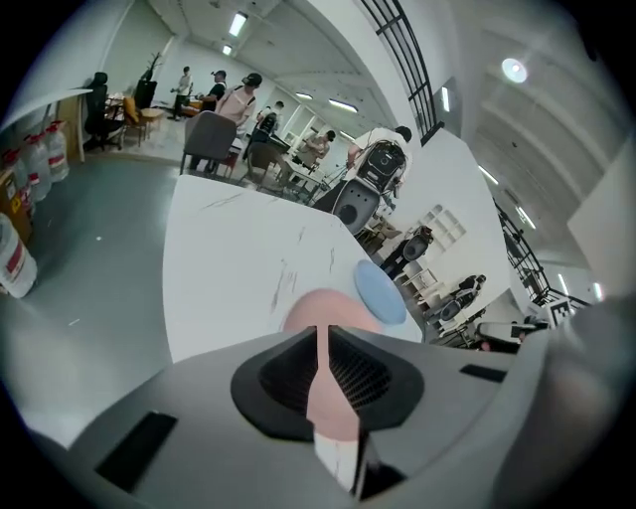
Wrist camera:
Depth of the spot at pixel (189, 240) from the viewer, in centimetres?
21.2 centimetres
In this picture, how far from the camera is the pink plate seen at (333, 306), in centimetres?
29.4 centimetres
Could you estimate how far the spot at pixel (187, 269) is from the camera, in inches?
7.2 inches
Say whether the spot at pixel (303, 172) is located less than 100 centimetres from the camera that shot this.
No
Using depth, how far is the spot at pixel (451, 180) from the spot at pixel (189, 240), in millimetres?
4521 millimetres
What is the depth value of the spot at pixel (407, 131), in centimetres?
107.6 centimetres
